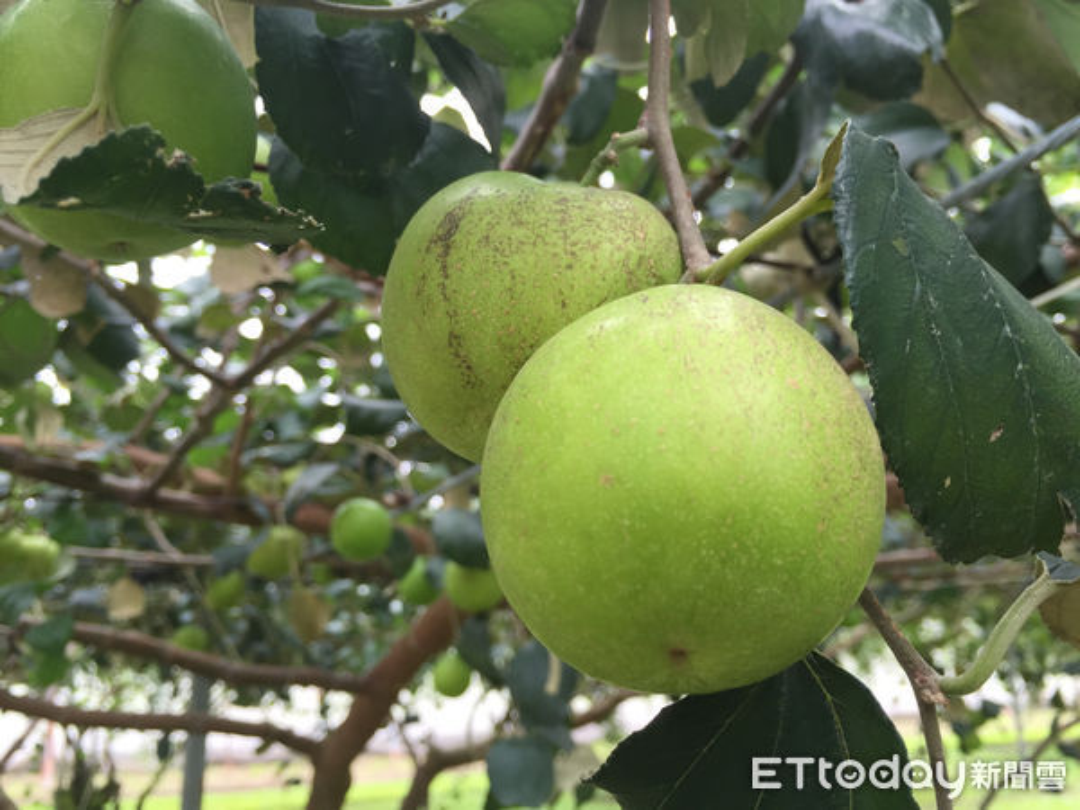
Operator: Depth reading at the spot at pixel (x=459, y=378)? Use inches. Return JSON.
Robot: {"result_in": 9.8}
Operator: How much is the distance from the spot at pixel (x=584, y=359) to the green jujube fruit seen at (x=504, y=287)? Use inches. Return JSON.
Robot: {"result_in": 1.6}
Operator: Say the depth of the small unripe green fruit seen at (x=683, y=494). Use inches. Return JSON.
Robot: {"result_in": 7.7}
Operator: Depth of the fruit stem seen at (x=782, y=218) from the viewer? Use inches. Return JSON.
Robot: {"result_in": 8.8}
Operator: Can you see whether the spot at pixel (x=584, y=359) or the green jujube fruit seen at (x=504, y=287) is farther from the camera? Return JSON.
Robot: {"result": "green jujube fruit seen at (x=504, y=287)"}
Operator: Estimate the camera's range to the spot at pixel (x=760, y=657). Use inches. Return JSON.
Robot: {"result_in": 8.1}
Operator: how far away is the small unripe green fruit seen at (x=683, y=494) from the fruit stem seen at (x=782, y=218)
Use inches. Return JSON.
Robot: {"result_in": 2.0}
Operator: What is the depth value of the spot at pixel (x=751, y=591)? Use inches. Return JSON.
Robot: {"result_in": 7.8}
